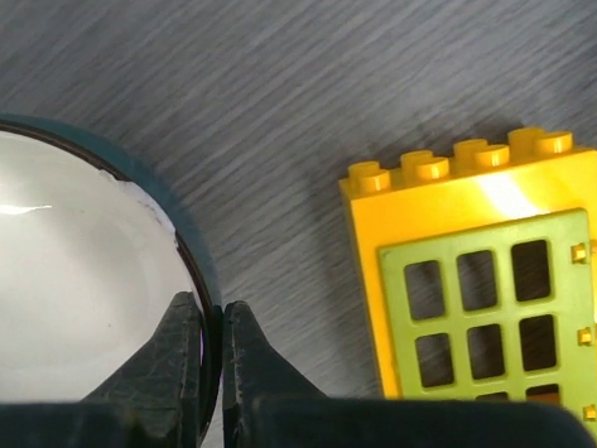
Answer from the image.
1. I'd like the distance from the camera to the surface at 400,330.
Approximately 0.158 metres.
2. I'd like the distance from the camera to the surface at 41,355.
Approximately 0.161 metres.
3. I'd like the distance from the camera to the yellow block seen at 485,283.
Approximately 0.165 metres.
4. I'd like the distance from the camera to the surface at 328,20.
Approximately 0.170 metres.
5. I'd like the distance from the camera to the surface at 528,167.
Approximately 0.151 metres.
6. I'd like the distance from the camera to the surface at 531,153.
Approximately 0.156 metres.
